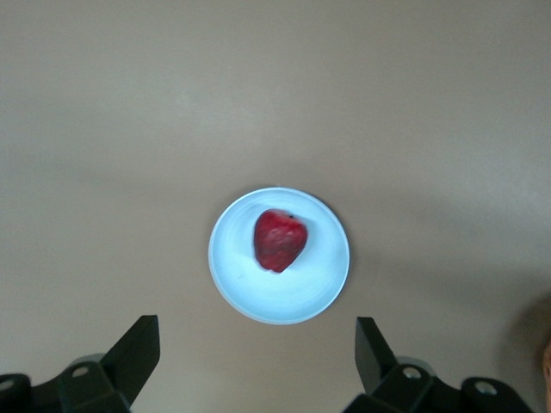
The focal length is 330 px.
Which of the apple near column 280, row 237 and the plate near column 289, row 297 is closer to the fingertips of the robot arm? Answer in a sentence. Answer: The apple is closer.
